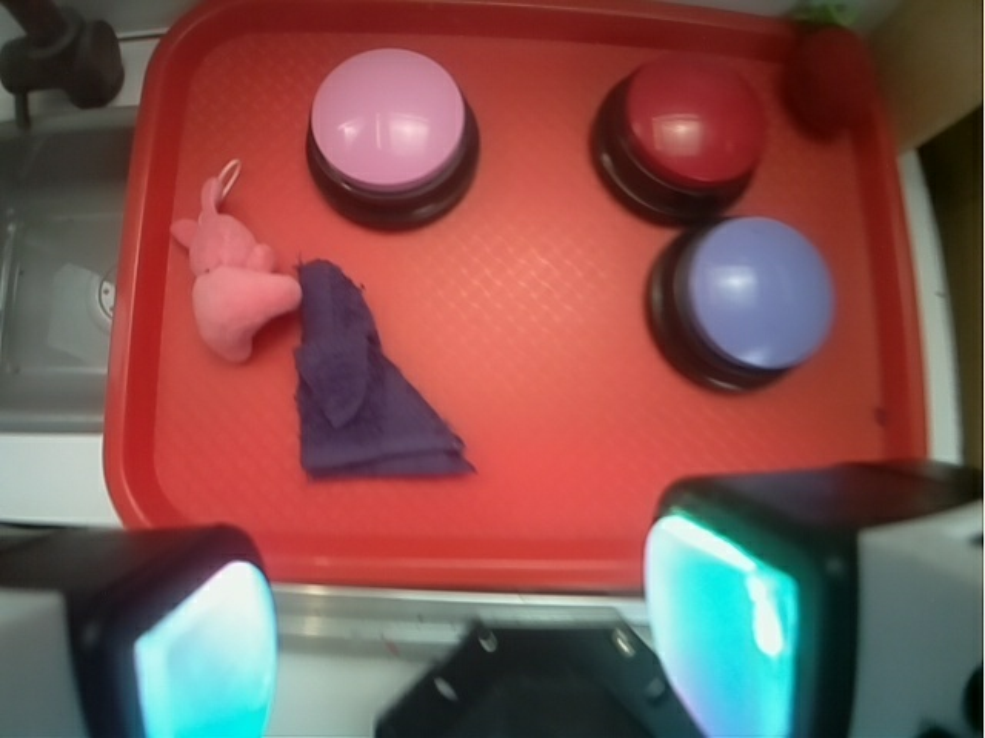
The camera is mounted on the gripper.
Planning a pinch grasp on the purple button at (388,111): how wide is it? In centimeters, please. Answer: 7.1 centimeters
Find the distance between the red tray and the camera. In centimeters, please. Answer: 25.3 centimeters
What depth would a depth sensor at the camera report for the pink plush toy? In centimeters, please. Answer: 21.1 centimeters
